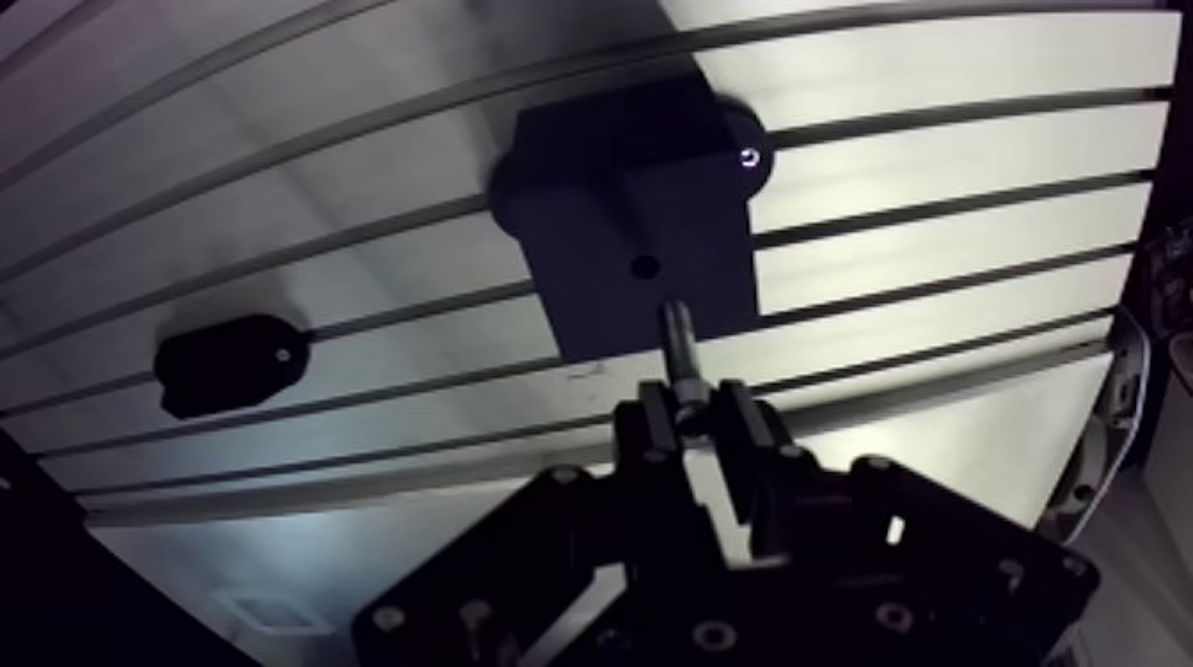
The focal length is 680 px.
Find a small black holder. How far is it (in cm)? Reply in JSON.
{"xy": [631, 172], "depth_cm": 20.2}
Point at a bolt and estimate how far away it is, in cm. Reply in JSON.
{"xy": [387, 616], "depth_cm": 9.1}
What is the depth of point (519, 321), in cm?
33.3
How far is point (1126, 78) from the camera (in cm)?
22.8
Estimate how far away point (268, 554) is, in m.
0.471
